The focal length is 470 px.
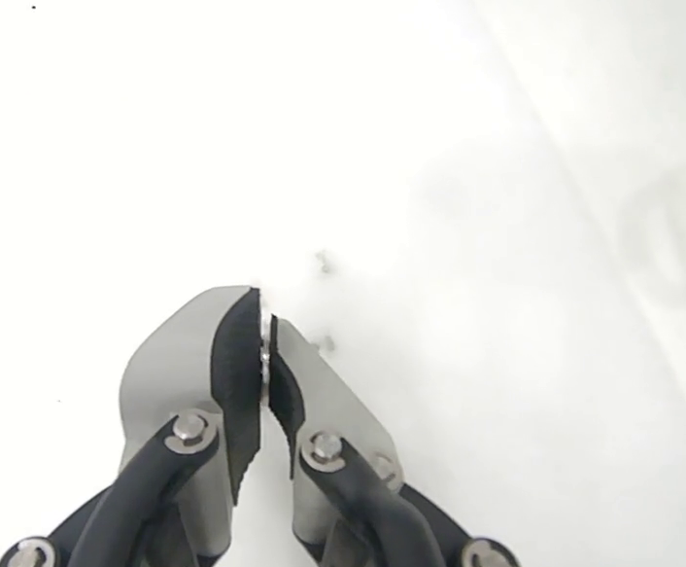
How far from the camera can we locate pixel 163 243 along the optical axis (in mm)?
166

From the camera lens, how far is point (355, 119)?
6.56 inches

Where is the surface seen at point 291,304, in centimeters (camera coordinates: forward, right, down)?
(15.3, -1.7, 0.7)

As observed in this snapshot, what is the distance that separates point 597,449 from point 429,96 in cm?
11.9

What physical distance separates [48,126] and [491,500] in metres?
0.22

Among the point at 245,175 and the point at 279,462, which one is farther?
the point at 245,175

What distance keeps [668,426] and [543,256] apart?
57 millimetres

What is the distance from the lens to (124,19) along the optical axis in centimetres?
19.5

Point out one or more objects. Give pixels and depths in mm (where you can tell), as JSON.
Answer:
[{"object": "key", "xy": [263, 357]}, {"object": "white table", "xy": [169, 55], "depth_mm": 186}]

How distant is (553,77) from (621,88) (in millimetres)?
20

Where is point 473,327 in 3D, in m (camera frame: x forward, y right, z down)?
(0.144, 0.038, 0.013)

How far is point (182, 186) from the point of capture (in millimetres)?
171

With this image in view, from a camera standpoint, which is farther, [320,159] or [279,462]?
[320,159]

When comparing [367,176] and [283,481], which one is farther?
[367,176]

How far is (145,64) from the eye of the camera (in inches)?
7.37

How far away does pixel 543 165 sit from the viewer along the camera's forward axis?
6.06 inches

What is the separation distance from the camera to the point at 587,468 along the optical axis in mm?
131

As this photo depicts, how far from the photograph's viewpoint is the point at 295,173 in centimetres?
16.5
